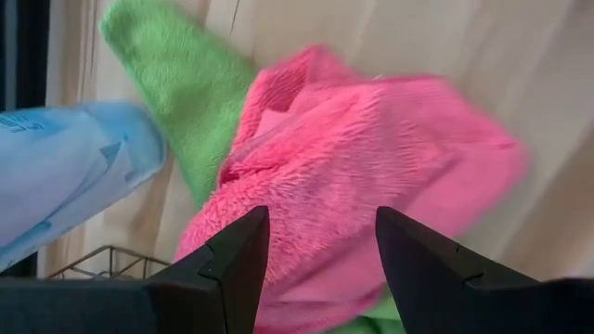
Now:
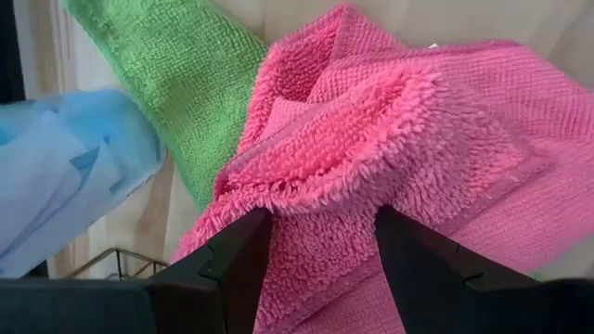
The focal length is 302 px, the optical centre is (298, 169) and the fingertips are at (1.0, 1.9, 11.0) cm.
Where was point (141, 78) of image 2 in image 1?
[156, 92]
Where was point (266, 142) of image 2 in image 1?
[263, 137]
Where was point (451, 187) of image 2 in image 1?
[394, 171]
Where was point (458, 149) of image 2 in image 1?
[396, 145]
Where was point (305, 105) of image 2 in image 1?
[287, 114]
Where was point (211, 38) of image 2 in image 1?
[213, 64]
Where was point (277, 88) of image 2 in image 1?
[263, 101]
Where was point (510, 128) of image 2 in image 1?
[430, 133]
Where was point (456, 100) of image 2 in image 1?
[394, 114]
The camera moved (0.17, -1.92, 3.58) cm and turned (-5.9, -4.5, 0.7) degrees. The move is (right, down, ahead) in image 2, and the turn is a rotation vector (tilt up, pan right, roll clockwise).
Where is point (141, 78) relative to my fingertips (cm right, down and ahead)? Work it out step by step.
Match in image 1: (156, 92)
Lens distortion: small
With the camera's turn undone = (156, 92) rotated by (5.9, 4.5, -0.7) degrees = (179, 63)
Parallax in x = 179 - 141 = 38 px
Pixels from centre = 179 - 298 = -119 px
Depth = (focal length * move right - pixels from centre * move ahead) / parallax = (302 * 0.17 - (-119) * 3.58) / 38 = (51.34 - (-426.02)) / 38 = 477.36 / 38 = 12.6 cm
Right of the camera = (x - centre x) * depth / focal length = (141 - 298) * 12.6 / 302 = -6.6 cm
Down from the camera = (y - centre y) * depth / focal length = (78 - 169) * 12.6 / 302 = -3.8 cm
From the fingertips = (right, down, depth) - fingertips = (-6.6, -3.8, 12.6) - (1.0, 1.9, 11.0) = (-7.6, -5.7, 1.6) cm
Between the fingers? no
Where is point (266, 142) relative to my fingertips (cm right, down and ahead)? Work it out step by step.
Match in image 1: (263, 137)
Lens distortion: small
With the camera's turn undone = (263, 137) rotated by (5.9, 4.5, -0.7) degrees = (286, 106)
Parallax in y = 106 - 142 = -36 px
Pixels from centre = 106 - 169 = -63 px
Depth = (focal length * move down - pixels from centre * move ahead) / parallax = (302 * (-1.92) - (-63) * 3.58) / (-36) = (-579.84 - (-225.54)) / (-36) = -354.3 / (-36) = 9.8 cm
Right of the camera = (x - centre x) * depth / focal length = (266 - 298) * 9.8 / 302 = -1.0 cm
Down from the camera = (y - centre y) * depth / focal length = (142 - 169) * 9.8 / 302 = -0.9 cm
From the fingertips = (right, down, depth) - fingertips = (-1.0, -0.9, 9.8) - (1.0, 1.9, 11.0) = (-2.0, -2.8, -1.2) cm
Between the fingers? no
